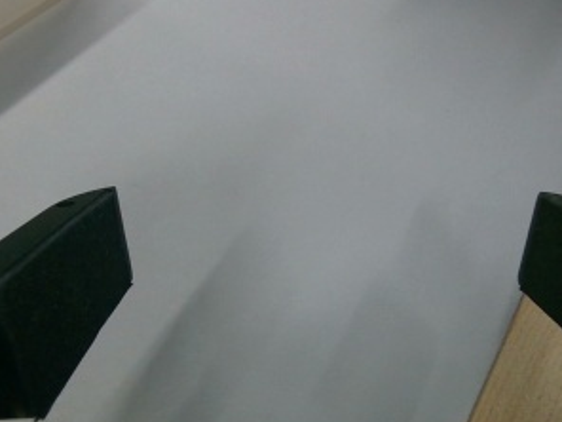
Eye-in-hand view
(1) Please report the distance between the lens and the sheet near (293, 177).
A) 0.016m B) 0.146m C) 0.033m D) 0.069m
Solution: B
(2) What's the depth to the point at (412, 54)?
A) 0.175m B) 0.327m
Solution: A
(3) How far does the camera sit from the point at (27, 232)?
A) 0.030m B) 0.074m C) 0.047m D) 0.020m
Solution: B
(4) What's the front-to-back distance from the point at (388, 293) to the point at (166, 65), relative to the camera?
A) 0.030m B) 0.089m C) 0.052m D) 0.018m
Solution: C
